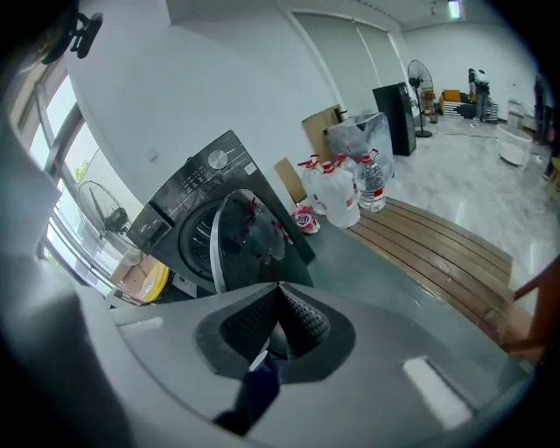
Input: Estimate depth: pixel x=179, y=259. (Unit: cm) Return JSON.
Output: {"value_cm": 48.1}
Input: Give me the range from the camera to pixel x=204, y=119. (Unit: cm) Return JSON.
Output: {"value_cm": 85.9}
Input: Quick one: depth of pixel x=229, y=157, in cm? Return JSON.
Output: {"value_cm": 42.5}
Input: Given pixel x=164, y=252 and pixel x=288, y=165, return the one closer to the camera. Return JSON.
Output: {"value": "pixel x=164, y=252"}
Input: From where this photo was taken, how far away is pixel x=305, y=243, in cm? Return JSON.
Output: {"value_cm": 75.8}
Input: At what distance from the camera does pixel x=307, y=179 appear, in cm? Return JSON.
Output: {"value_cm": 106.0}
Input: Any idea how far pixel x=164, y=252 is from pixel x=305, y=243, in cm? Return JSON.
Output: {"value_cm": 70.6}
